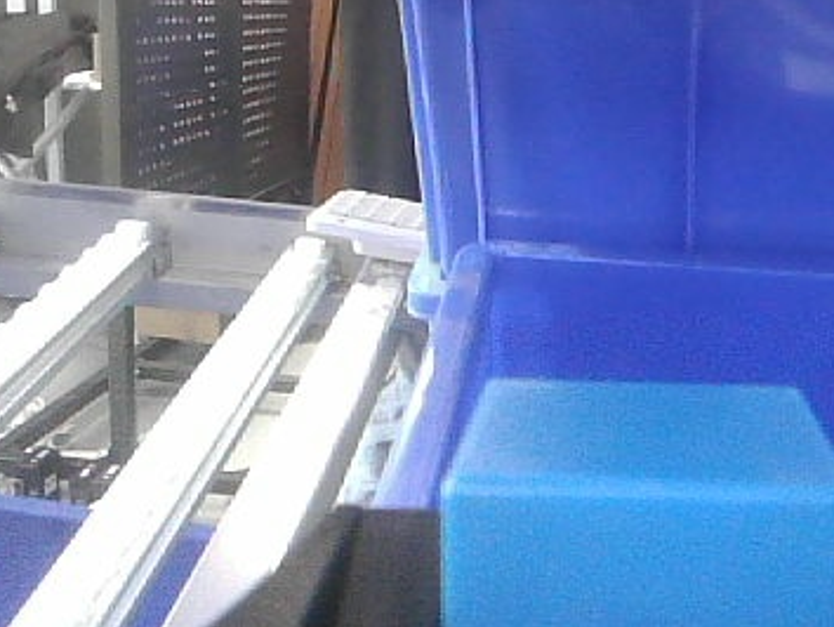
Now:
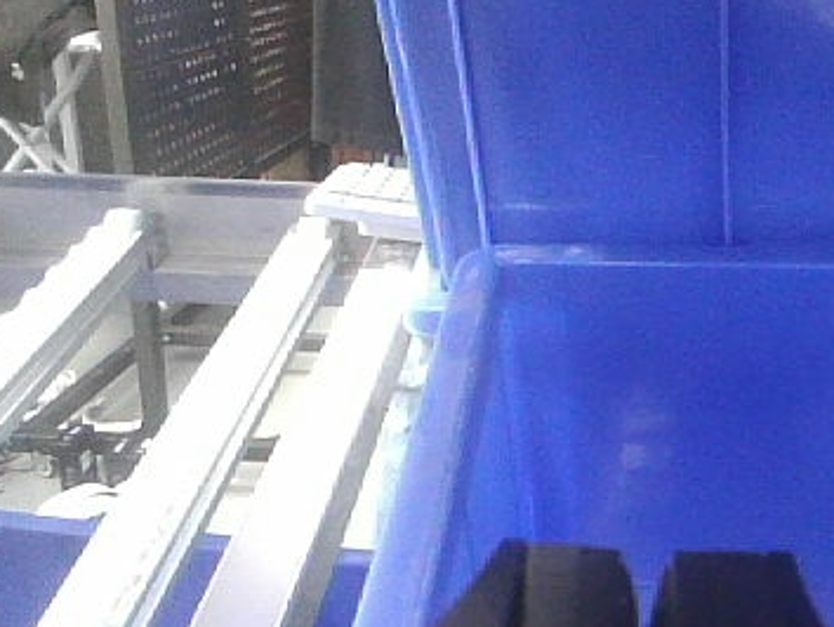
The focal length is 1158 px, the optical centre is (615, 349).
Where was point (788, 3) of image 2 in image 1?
[750, 51]
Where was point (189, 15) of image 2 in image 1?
[185, 60]
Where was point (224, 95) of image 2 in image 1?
[213, 138]
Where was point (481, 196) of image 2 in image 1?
[481, 200]
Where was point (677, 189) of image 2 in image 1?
[650, 204]
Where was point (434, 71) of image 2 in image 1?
[450, 92]
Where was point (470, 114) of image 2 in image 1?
[478, 129]
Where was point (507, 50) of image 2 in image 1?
[514, 77]
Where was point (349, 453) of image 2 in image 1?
[343, 436]
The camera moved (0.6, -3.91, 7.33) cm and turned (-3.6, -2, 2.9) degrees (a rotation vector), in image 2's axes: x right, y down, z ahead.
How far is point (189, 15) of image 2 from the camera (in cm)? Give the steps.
In image 1: (185, 60)
Lens distortion: small
With the camera's turn undone = (185, 60) rotated by (3.6, 2, -2.9) degrees = (208, 7)
Parallax in x = 208 - 189 = 19 px
Pixels from centre = 208 - 615 = -407 px
Depth = (focal length × move right - pixels from centre × move ahead) / parallax = (1158 × 0.6 - (-407) × 7.33) / 19 = (694.8 - (-2983.31)) / 19 = 3678.11 / 19 = 193.6 cm
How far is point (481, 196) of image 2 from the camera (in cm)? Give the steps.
In image 1: (481, 200)
Lens distortion: small
With the camera's turn undone = (481, 200) rotated by (3.6, 2, -2.9) degrees = (511, 132)
Parallax in y = 132 - 196 = -64 px
Pixels from centre = 132 - 349 = -217 px
Depth = (focal length × move down - pixels from centre × move ahead) / parallax = (1158 × (-3.91) - (-217) × 7.33) / (-64) = (-4527.78 - (-1590.61)) / (-64) = -2937.17 / (-64) = 45.9 cm
